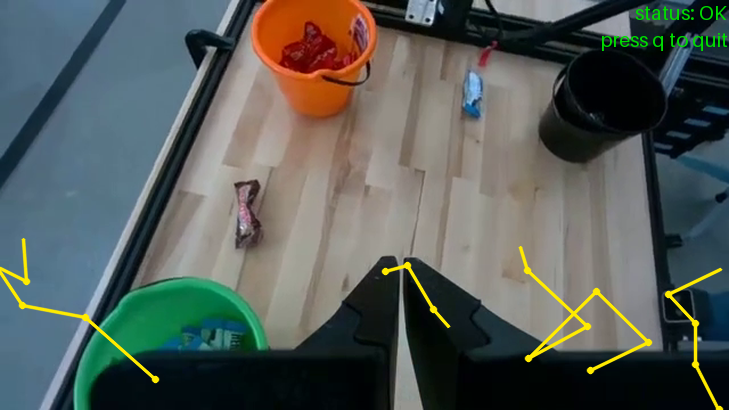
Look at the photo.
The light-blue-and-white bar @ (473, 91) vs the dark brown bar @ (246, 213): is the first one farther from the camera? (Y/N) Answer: Y.
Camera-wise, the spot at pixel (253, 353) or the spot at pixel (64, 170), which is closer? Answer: The spot at pixel (253, 353).
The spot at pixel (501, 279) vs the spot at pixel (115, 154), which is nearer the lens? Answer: The spot at pixel (501, 279).
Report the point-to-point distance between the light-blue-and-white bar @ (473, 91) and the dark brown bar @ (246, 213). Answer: Approx. 41.4 cm.
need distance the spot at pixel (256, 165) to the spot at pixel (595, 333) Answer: Approx. 53.8 cm.
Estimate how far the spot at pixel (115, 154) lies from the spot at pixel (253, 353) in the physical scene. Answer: Approx. 173.0 cm.
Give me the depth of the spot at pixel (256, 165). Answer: Approx. 55.8 cm.
